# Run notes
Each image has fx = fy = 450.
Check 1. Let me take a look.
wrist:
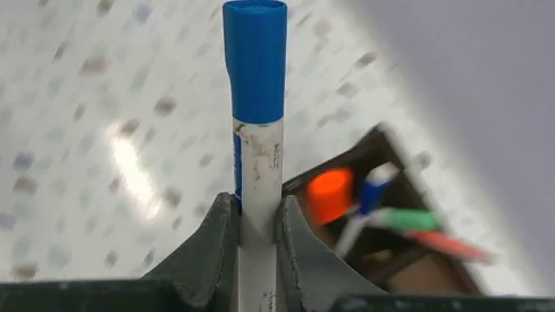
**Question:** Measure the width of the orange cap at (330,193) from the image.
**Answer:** 29 mm

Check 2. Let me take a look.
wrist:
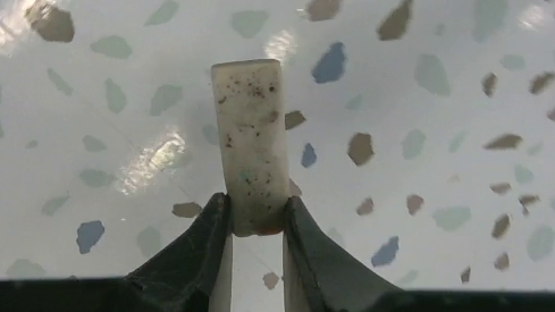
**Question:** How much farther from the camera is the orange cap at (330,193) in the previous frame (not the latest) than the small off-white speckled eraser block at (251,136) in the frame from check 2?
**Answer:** 152 mm

